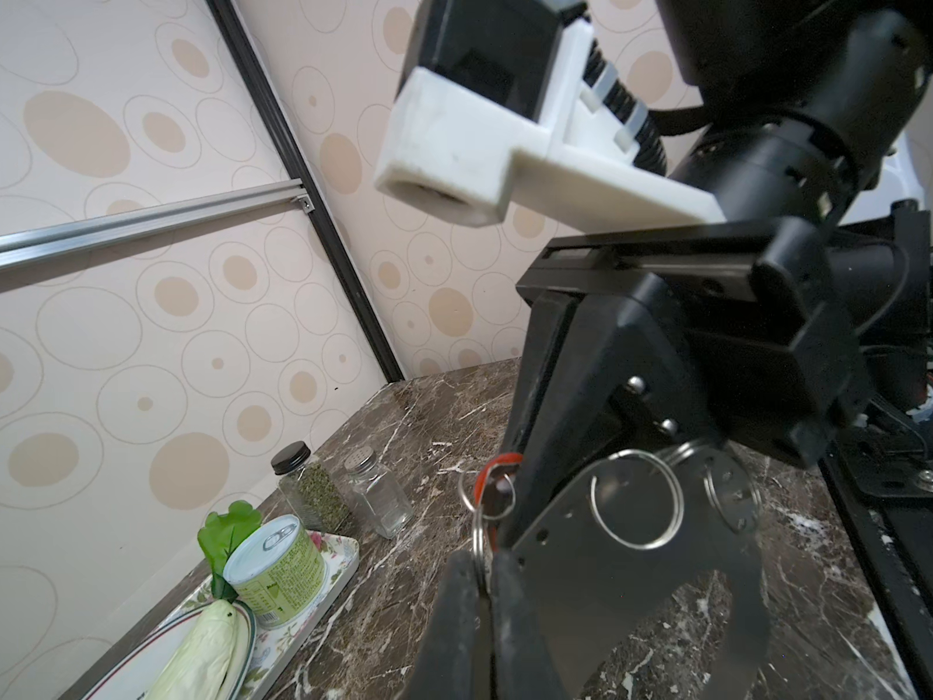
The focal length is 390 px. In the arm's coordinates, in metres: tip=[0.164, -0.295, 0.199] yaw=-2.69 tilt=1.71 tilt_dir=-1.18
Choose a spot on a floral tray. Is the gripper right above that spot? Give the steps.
Floral tray: at (276, 643)
Spot straight below the gripper: below the picture
Offset right in the picture ≈ -0.268 m
Offset up in the picture ≈ 0.192 m
Picture right, in the arm's axes = (cos(yaw), sin(yaw)) = (cos(-2.69), sin(-2.69)) = (-0.900, -0.436)
Picture up, in the arm's axes = (-sin(yaw), cos(yaw)) = (0.436, -0.900)
Move = offset right * picture right + offset up * picture up = -0.268 * (-0.900, -0.436) + 0.192 * (0.436, -0.900) = (0.325, -0.056) m
New position = tip + move = (0.164, -0.295) + (0.325, -0.056) = (0.489, -0.351) m
Length of the move = sqrt(0.325^2 + (-0.056)^2) = 0.330 m
Lined up (within 0.02 m)? 0.330 >= 0.02, so no
